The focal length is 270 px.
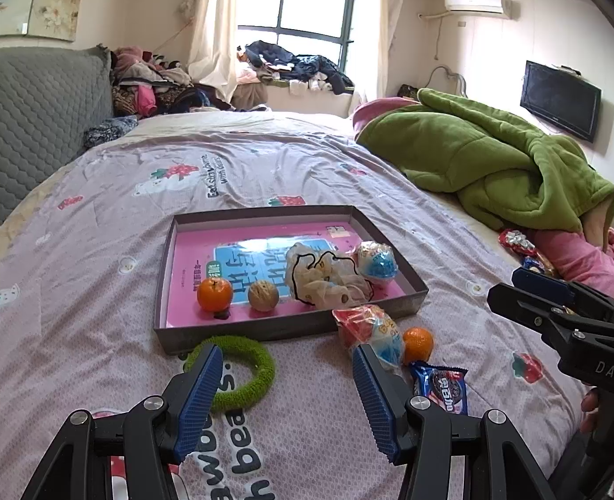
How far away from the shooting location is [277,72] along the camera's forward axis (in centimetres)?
245.8

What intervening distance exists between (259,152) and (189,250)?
46.9 cm

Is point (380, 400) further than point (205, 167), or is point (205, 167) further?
point (205, 167)

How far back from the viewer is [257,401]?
7.74 inches

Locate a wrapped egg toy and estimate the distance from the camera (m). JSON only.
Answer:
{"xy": [378, 260], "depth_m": 0.311}

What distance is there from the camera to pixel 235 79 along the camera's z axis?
6.966 feet

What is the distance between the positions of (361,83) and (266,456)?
3.35m

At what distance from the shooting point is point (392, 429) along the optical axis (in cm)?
6.6

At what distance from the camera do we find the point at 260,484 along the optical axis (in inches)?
5.57

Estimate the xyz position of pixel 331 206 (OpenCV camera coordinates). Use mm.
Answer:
(43, -74, 461)

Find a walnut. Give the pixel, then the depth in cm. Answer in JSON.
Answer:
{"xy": [263, 297], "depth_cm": 27.0}

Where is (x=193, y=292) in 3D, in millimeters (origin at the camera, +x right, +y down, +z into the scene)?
(-131, 48, 294)

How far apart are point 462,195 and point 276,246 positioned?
58.5 cm

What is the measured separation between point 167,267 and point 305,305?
17.6 centimetres

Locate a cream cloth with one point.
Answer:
(325, 280)

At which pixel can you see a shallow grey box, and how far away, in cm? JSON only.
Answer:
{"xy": [250, 329], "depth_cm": 23.9}

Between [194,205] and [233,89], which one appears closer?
[194,205]

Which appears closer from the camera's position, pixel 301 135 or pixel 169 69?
pixel 301 135

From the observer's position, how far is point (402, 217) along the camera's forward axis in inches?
20.76

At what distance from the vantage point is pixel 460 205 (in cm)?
68.8

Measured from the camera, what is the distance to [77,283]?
0.26 meters
